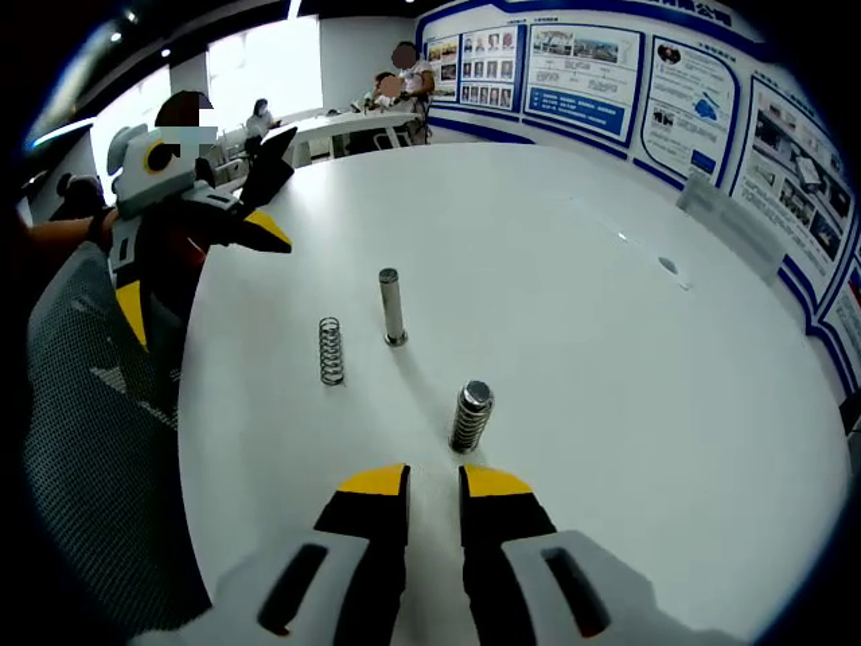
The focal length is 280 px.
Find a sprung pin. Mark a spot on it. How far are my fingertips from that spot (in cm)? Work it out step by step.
Where the fingertips would meet: at (444, 461), depth ≈ 12.5 cm
Sprung pin: at (470, 415), depth ≈ 11.4 cm
Forward = object depth - fingertip depth = 11.4 - 12.5 = -1.1 cm
Right of the fingertips ≈ 1.0 cm
Down from the fingertips ≈ -2.7 cm
Distance = √(forward² + right² + down²) = √((-1.1)² + 1.0² + (-2.7)²) = 3.1 cm
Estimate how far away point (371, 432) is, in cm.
15.8
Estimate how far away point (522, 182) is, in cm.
47.2
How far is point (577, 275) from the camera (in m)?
0.27
